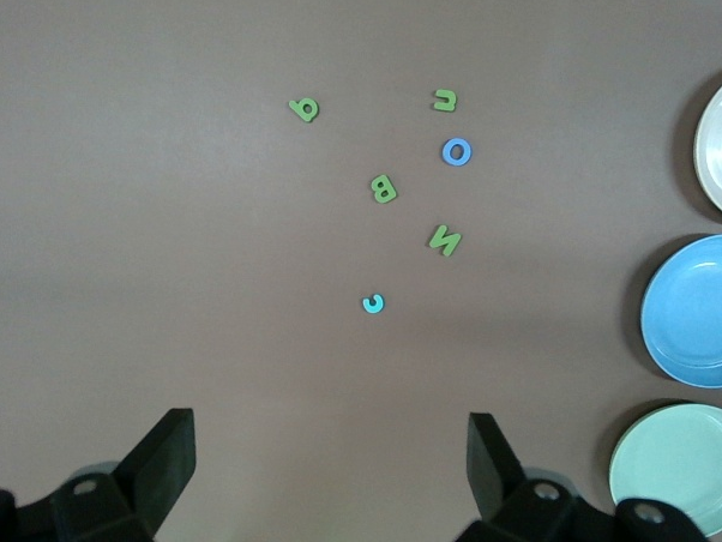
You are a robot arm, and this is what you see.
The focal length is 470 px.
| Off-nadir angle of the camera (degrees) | 10° |
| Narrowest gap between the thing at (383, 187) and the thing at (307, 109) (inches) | 4 in |
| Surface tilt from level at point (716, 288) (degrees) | 0° |
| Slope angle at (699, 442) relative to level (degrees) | 1° |
